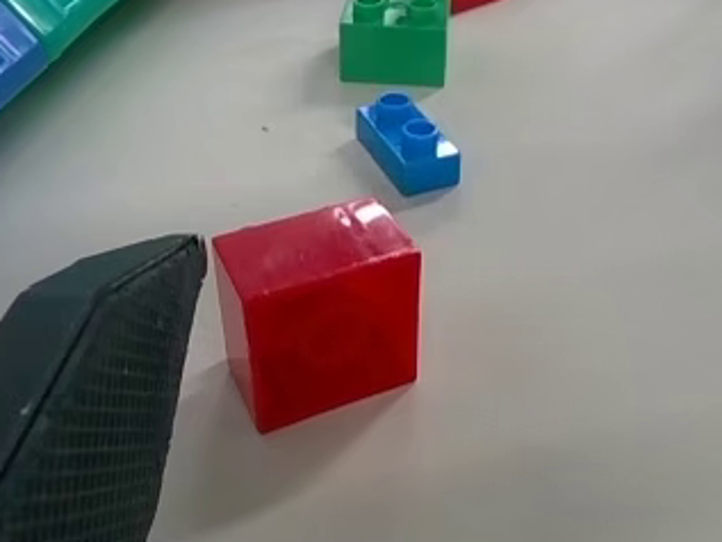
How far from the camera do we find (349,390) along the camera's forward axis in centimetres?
17.4

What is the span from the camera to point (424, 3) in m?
0.275

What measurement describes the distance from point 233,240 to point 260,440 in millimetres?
38

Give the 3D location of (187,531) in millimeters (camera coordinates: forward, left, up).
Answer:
(155, 29, -43)

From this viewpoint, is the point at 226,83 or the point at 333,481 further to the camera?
the point at 226,83

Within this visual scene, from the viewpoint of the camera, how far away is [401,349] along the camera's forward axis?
17.3cm

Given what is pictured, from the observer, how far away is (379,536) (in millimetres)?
153

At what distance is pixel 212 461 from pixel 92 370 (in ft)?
0.320

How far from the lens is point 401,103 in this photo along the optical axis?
24.8 cm

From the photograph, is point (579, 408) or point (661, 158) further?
point (661, 158)

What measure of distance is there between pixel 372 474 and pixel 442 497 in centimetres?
1.3

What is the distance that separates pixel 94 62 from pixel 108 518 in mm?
243

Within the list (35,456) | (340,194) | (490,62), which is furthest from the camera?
(490,62)

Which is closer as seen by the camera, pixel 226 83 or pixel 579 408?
pixel 579 408

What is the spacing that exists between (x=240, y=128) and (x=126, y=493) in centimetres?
19.1

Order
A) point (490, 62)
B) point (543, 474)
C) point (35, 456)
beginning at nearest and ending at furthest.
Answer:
point (35, 456)
point (543, 474)
point (490, 62)

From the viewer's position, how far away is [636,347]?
0.182 metres

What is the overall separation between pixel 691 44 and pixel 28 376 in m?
0.281

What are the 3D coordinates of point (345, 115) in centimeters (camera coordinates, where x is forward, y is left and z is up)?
(26.7, 0.5, 4.7)

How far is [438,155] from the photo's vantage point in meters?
0.228

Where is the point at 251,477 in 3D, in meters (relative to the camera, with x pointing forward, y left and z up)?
(0.164, 0.019, -0.036)

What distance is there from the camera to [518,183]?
9.24 inches

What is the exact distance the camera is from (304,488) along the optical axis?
161mm
